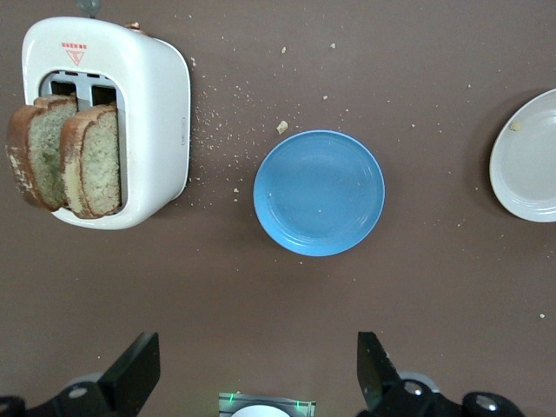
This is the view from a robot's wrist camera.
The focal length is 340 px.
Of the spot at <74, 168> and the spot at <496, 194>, the spot at <496, 194> is lower.
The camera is 51.2 cm above the table.
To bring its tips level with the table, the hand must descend 37.7 cm.
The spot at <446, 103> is 0.0 cm above the table.
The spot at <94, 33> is 15.9 cm above the table.
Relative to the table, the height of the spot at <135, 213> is 15.8 cm.
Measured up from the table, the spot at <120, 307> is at 0.0 cm.
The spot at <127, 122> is 16.1 cm above the table.
